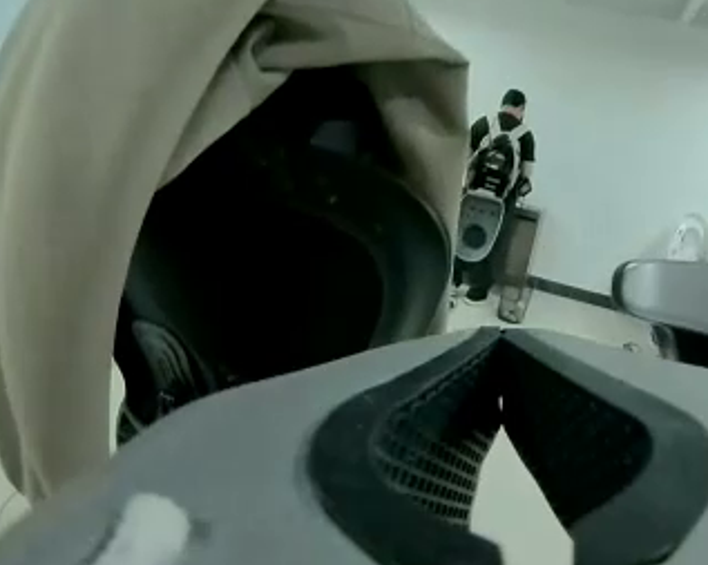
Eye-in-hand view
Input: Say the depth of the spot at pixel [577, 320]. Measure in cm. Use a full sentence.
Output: The z-distance from the camera to the spot at pixel [577, 320] is 222.4 cm.
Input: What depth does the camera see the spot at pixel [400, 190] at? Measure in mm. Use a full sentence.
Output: The estimated depth of the spot at pixel [400, 190] from the camera is 183 mm.
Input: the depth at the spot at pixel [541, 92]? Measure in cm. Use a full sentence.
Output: The spot at pixel [541, 92] has a depth from the camera of 220.9 cm.
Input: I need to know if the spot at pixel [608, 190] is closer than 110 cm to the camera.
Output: no
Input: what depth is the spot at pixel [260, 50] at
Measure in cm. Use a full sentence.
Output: Relative to the camera, the spot at pixel [260, 50] sits at a depth of 14.2 cm.
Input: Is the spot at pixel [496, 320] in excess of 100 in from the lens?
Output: no
